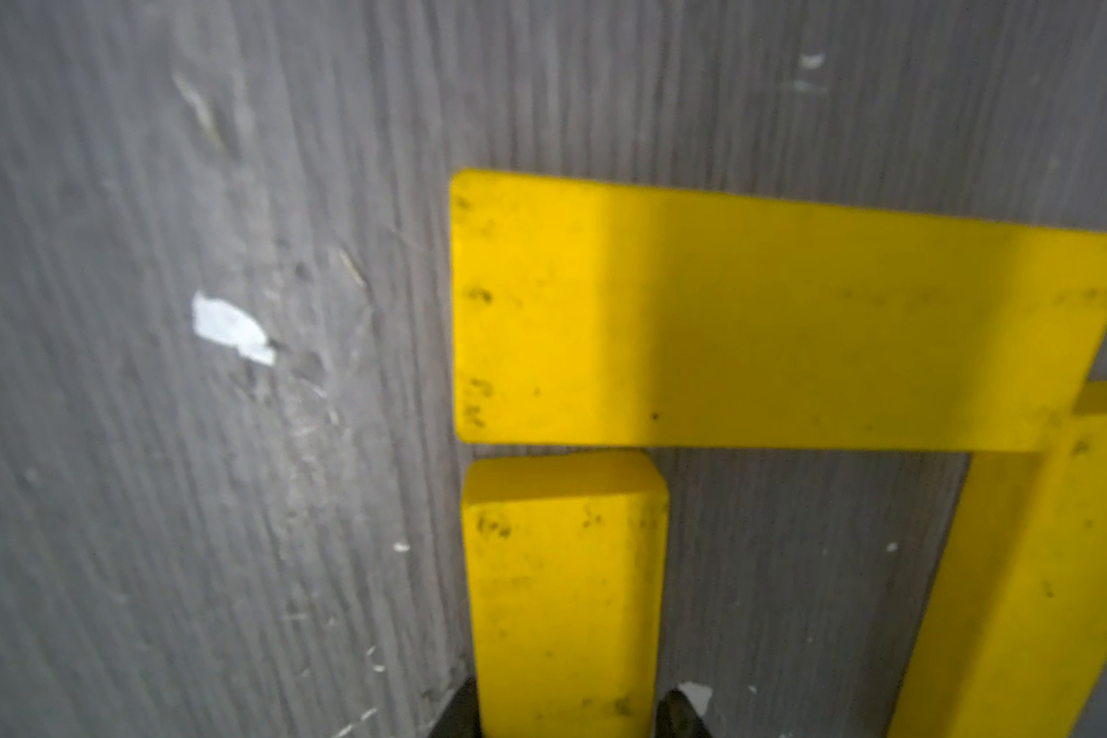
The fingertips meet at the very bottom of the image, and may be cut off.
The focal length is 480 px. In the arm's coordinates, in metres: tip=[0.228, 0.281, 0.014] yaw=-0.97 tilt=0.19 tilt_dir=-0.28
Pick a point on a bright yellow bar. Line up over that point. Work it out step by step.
Bright yellow bar: at (1065, 517)
Spot straight below the gripper: (596, 710)
Offset right in the image: about 0.074 m
Offset up in the image: about 0.043 m
Image right, in the arm's axes = (cos(yaw), sin(yaw)) = (cos(-0.97), sin(-0.97)) = (0.565, -0.825)
Image up, in the arm's axes = (-sin(yaw), cos(yaw)) = (0.825, 0.565)
Move = offset right * image right + offset up * image up = 0.074 * (0.565, -0.825) + 0.043 * (0.825, 0.565) = (0.077, -0.037) m
Target = tip + move = (0.228, 0.281) + (0.077, -0.037) = (0.305, 0.244) m
Distance to move = sqrt(0.077^2 + (-0.037)^2) = 0.085 m
Already lined up (within 0.02 m)? 0.085 >= 0.02, so no
